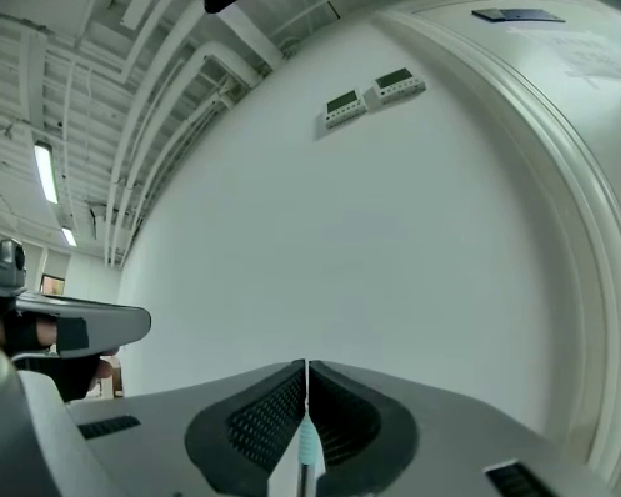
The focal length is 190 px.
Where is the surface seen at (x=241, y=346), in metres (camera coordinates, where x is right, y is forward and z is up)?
(-0.124, 0.300, -0.176)

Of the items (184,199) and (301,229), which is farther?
(184,199)

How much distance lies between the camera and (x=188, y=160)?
1.177m

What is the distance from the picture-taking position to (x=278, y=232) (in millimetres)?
333

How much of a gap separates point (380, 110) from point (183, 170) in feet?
4.555

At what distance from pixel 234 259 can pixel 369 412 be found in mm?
388

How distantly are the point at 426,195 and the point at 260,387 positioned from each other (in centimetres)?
25.0

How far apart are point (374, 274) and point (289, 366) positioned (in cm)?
15.7

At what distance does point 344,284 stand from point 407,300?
0.079 m

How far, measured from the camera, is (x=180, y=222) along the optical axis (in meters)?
0.751

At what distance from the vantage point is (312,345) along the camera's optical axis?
0.228 metres

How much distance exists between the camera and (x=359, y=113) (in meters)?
0.316

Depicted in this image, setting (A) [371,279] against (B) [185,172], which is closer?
(A) [371,279]

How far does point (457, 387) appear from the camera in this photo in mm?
127

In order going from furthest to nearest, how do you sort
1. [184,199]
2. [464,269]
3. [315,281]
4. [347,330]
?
[184,199]
[315,281]
[347,330]
[464,269]

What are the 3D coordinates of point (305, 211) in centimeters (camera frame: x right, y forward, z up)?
(-0.8, 31.2, 6.1)

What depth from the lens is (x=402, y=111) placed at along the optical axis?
0.873 feet

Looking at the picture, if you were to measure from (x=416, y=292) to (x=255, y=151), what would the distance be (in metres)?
0.534

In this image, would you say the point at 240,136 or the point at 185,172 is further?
the point at 185,172

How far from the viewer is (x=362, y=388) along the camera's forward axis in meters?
0.064

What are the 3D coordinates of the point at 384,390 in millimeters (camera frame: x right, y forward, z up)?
(30, 61, -56)

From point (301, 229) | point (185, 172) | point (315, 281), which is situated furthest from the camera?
point (185, 172)

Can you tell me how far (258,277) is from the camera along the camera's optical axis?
0.328 meters
